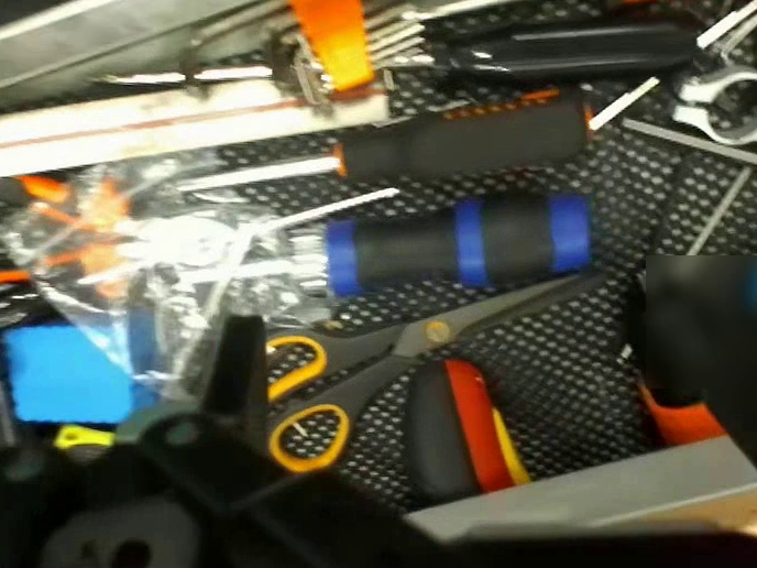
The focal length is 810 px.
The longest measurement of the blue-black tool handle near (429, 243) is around twelve centimetres.
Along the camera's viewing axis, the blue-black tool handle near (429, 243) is thirty-seven centimetres out.
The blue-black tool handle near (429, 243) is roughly four centimetres across.
